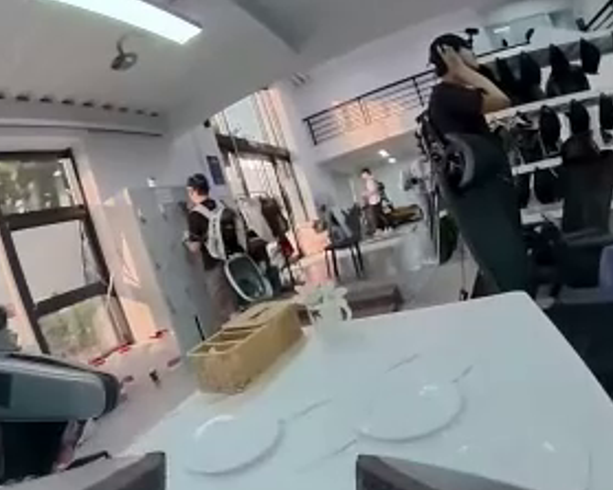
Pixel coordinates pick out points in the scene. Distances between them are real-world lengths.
The distance separating pixel (137, 231) and pixel (491, 346) is roughly 9.8 ft.
The scene depth at pixel (60, 172) is 9.4 ft.
Pixel (484, 207) appears at a camera distance of 3.3 ft.
The distance from the camera to pixel (38, 97) is 7.9 ft.
Between pixel (398, 51) and pixel (491, 346), the greater distance from the camera belongs to pixel (398, 51).
Along the camera's viewing axis, pixel (343, 196) is 17.9 ft out.
